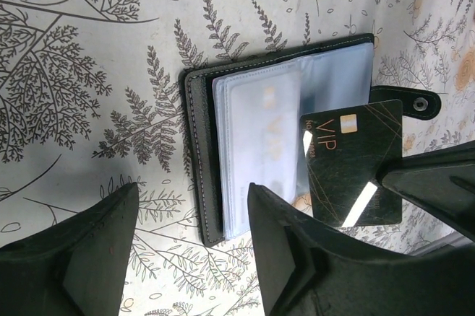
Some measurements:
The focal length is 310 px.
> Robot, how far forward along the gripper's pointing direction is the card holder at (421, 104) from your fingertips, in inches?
3.5 inches
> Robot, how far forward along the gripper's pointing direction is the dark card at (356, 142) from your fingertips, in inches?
1.6 inches
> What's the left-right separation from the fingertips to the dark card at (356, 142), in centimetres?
9.5 centimetres right
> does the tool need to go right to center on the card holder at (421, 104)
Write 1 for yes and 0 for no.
1
